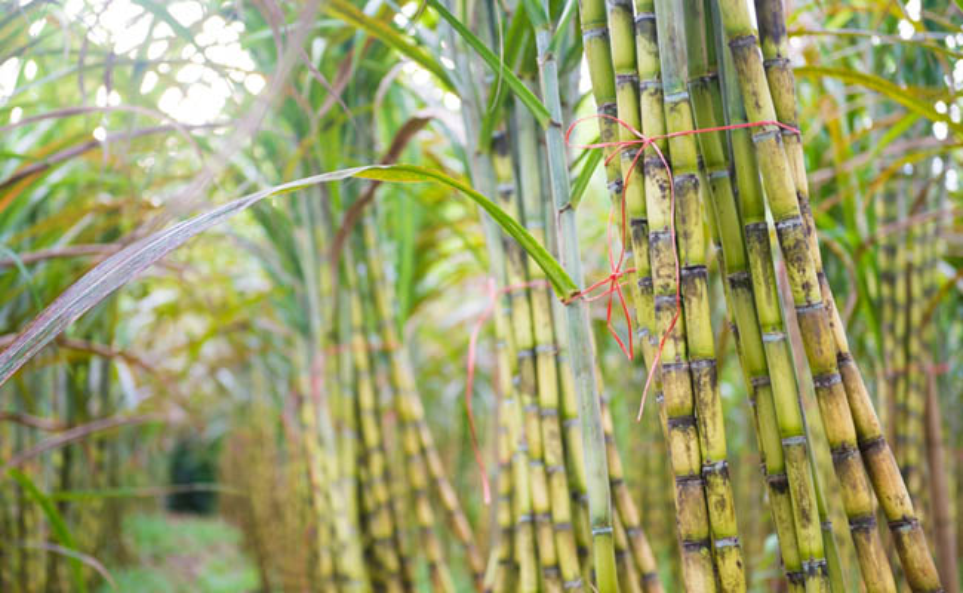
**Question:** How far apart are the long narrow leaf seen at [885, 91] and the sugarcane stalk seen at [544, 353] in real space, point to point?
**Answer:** I'd say 70 centimeters.

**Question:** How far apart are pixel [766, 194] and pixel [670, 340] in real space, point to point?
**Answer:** I'd say 23 centimeters.

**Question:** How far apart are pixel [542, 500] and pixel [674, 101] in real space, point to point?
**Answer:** I'd say 73 centimeters.

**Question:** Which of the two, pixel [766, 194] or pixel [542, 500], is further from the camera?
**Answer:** Pixel [542, 500] is further.

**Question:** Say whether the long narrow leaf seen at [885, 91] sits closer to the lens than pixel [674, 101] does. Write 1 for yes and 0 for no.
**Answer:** 0

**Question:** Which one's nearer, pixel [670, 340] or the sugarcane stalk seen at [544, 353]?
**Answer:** The closer one is pixel [670, 340].

